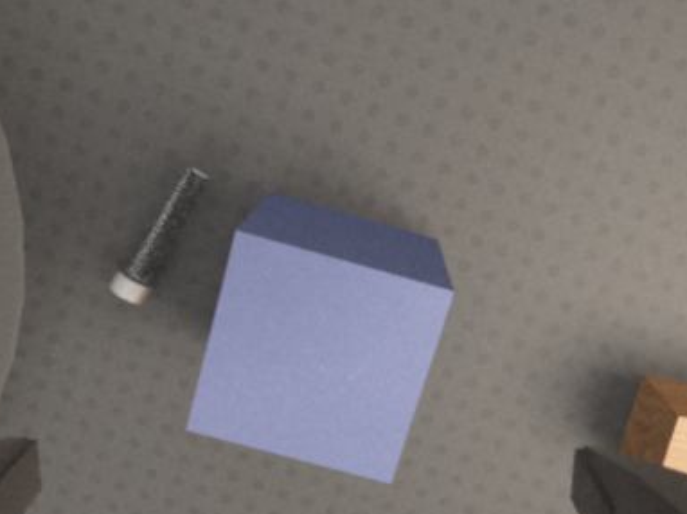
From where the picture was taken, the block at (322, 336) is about 194mm away.
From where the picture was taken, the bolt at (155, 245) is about 239mm away.
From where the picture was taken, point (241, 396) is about 199mm away.
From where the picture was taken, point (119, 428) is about 268mm away.
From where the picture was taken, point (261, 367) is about 197mm away.
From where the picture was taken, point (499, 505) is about 269mm away.
